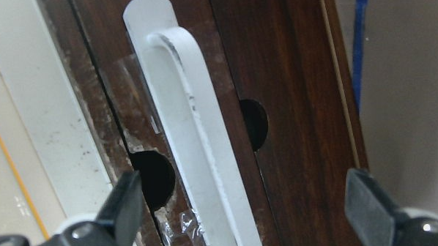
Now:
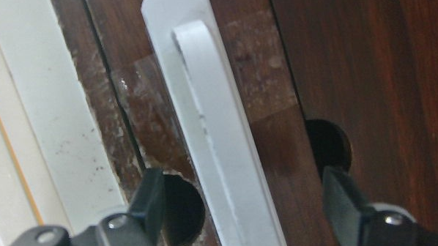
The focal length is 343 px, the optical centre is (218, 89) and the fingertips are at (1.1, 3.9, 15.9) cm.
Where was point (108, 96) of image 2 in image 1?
[98, 89]
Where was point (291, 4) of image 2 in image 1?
[227, 15]
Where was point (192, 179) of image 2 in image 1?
[165, 152]
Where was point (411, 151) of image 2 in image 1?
[301, 118]
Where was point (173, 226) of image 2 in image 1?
[151, 192]
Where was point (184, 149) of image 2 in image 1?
[159, 129]
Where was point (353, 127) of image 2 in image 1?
[268, 103]
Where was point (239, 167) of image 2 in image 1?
[218, 132]
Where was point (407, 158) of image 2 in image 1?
[300, 122]
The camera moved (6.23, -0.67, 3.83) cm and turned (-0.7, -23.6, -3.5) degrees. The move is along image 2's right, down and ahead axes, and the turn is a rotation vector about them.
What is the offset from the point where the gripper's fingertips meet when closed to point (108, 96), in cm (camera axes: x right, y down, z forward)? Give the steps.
In image 1: (98, 89)
Lens distortion: small
Without the rotation = (98, 89) rotated by (0.7, 23.6, 3.5) degrees = (244, 82)
Shift in x = 244 - 108 = 136 px
Pixels from centre = 244 - 218 = 26 px
Depth = (focal length · move right - pixels from centre · move ahead) / shift = (343 · 6.23 - 26 · 3.83) / 136 = (2136.89 - 99.58) / 136 = 2037.31 / 136 = 15.0 cm
Right of the camera = (x - centre x) · depth / focal length = (108 - 218) · 15.0 / 343 = -4.8 cm
Down from the camera = (y - centre y) · depth / focal length = (96 - 89) · 15.0 / 343 = 0.3 cm
Offset = (right, down, depth) - fingertips = (-4.8, 0.3, 15.0) - (1.1, 3.9, 15.9) = (-5.9, -3.6, -0.9) cm
Would the fingertips close on that exact spot? no
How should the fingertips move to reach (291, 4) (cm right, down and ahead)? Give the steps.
In image 1: (227, 15)
Lens distortion: small
Without the rotation = (227, 15) rotated by (0.7, 23.6, 3.5) degrees = (384, 8)
Shift in x = 384 - 291 = 93 px
Pixels from centre = 384 - 218 = 166 px
Depth = (focal length · move right - pixels from centre · move ahead) / shift = (343 · 6.23 - 166 · 3.83) / 93 = (2136.89 - 635.78) / 93 = 1501.11 / 93 = 16.1 cm
Right of the camera = (x - centre x) · depth / focal length = (291 - 218) · 16.1 / 343 = 3.4 cm
Down from the camera = (y - centre y) · depth / focal length = (4 - 89) · 16.1 / 343 = -4.0 cm
Offset = (right, down, depth) - fingertips = (3.4, -4.0, 16.1) - (1.1, 3.9, 15.9) = (2.3, -7.9, 0.2) cm
Would the fingertips close on that exact spot? no
